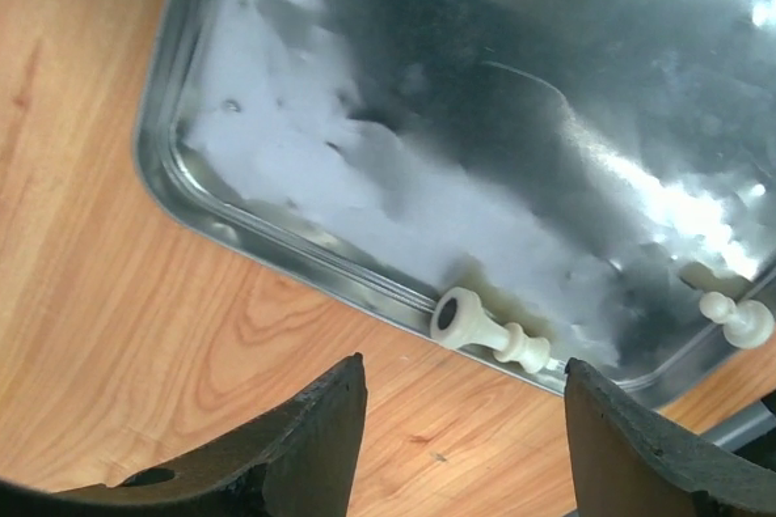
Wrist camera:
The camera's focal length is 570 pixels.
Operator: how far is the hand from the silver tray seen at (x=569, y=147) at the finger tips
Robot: 6.6 cm
